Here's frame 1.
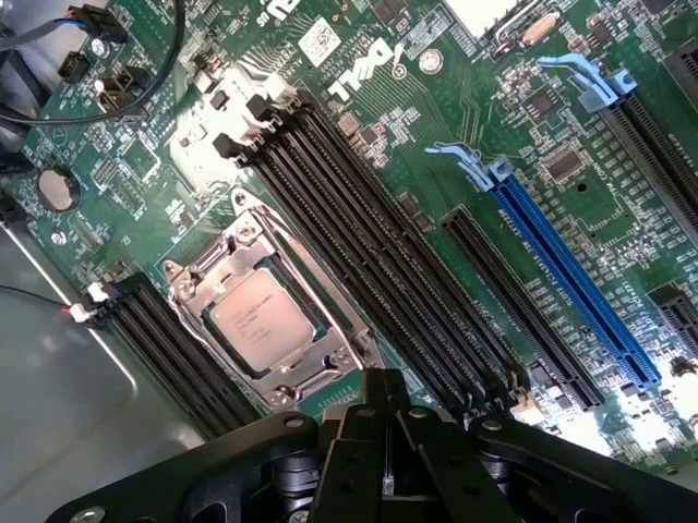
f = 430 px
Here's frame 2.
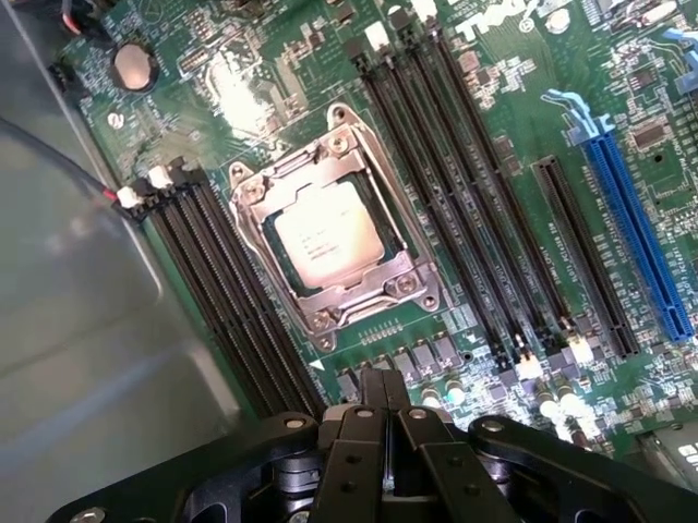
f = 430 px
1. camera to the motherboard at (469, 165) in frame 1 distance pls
5.5 inches
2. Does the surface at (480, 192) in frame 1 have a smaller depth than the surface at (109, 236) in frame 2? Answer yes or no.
yes
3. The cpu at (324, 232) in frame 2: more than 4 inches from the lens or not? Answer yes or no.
yes
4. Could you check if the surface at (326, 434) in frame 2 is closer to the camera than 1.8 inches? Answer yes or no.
no
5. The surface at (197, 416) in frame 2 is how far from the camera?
8.5 inches
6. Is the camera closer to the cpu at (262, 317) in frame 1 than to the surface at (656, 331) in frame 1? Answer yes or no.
no
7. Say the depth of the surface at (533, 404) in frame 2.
8.0 inches
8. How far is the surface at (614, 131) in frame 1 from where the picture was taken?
5.4 inches
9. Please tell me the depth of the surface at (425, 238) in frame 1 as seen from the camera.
6.6 inches
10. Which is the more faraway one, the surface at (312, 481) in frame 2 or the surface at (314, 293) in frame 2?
the surface at (314, 293) in frame 2
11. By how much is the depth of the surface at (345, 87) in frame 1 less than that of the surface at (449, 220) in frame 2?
1.2 inches
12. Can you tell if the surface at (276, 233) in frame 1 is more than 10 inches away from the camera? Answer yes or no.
no
